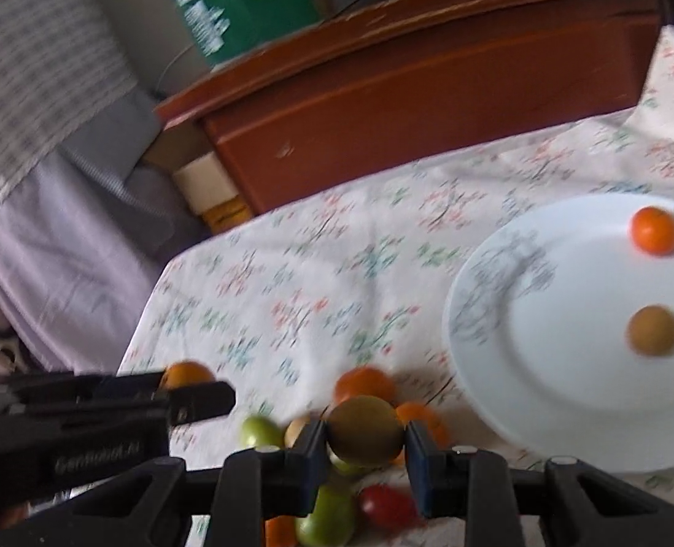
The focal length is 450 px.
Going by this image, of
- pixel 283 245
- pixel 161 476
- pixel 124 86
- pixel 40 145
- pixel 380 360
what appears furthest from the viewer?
pixel 124 86

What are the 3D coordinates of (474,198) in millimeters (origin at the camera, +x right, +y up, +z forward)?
(109, 61, 351)

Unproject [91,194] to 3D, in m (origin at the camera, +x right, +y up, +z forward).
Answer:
(-0.329, 0.113, 0.545)

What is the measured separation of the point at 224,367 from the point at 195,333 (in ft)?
0.22

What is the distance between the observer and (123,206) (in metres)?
0.57

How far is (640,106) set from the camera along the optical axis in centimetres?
32.9

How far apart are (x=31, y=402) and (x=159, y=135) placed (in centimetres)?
58.2

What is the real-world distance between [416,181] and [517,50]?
0.15 m

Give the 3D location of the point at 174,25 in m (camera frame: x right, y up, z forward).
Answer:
(-0.295, 0.454, 0.704)

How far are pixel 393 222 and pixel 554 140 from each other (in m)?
0.17

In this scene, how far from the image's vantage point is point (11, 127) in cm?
47.1

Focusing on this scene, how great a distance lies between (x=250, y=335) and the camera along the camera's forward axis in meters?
0.36

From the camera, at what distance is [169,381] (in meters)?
0.22

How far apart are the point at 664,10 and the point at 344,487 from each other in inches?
17.50

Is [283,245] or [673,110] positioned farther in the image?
[283,245]

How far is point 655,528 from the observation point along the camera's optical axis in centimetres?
5.0

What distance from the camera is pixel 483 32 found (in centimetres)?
32.3

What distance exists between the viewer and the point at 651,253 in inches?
9.19

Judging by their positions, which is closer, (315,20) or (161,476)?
(161,476)

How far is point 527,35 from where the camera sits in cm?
31.8

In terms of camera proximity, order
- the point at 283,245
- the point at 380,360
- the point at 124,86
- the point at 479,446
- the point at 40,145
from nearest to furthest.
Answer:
1. the point at 479,446
2. the point at 380,360
3. the point at 283,245
4. the point at 40,145
5. the point at 124,86

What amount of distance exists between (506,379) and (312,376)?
12.8cm

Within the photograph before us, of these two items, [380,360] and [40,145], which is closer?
[380,360]
